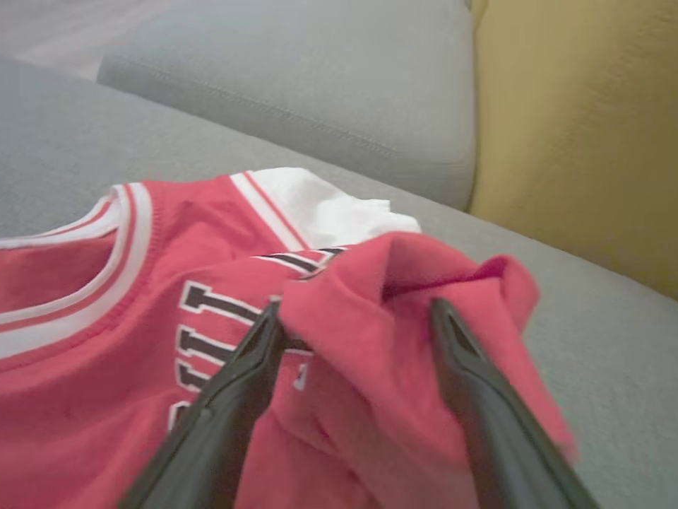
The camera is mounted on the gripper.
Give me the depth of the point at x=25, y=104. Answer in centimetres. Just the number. 32.2
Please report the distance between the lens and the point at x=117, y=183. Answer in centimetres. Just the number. 26.1
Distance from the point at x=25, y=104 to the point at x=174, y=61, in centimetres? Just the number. 22.7
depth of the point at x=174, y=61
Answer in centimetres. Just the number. 50.0
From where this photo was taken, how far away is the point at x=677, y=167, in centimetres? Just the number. 32.6
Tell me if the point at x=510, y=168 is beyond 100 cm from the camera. No
